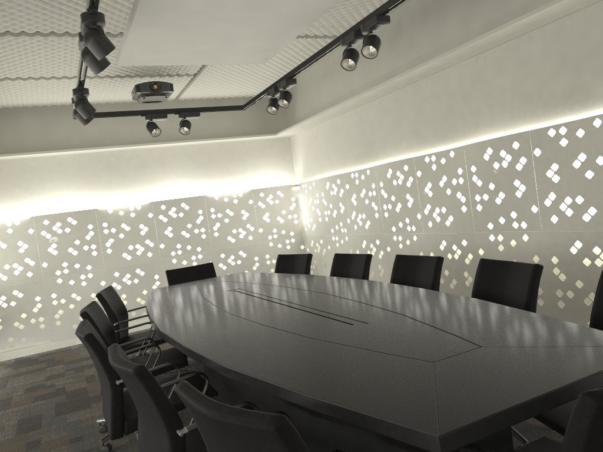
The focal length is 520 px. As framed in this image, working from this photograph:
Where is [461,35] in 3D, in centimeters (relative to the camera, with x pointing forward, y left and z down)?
(382, -117, -139)

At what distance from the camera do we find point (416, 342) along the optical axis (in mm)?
1670

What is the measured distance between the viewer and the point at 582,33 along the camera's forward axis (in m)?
2.99

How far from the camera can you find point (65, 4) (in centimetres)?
306

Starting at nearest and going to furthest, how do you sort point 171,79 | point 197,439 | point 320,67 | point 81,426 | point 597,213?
point 197,439 → point 597,213 → point 81,426 → point 171,79 → point 320,67

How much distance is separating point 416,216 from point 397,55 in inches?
55.2

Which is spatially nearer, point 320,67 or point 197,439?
point 197,439

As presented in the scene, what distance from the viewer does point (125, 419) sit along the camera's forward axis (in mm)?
2150

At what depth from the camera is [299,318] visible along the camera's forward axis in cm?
227

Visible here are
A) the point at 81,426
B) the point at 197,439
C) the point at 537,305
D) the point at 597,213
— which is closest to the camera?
the point at 197,439

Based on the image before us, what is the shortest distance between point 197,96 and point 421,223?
9.63 ft

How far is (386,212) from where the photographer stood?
5.02m

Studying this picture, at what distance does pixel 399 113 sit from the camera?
4605 mm

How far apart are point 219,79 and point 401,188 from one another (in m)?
2.13

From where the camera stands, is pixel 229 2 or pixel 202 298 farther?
pixel 202 298

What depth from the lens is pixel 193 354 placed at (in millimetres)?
1986

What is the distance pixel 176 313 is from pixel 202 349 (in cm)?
89

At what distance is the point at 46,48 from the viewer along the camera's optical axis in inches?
146

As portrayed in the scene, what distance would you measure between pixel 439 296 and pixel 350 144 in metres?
3.30

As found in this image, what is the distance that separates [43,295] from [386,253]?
348 cm

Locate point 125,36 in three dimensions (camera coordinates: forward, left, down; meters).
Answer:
(2.82, 0.95, -1.02)

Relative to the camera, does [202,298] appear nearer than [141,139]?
Yes

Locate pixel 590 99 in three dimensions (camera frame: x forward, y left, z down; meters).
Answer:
(3.01, -1.66, -0.73)
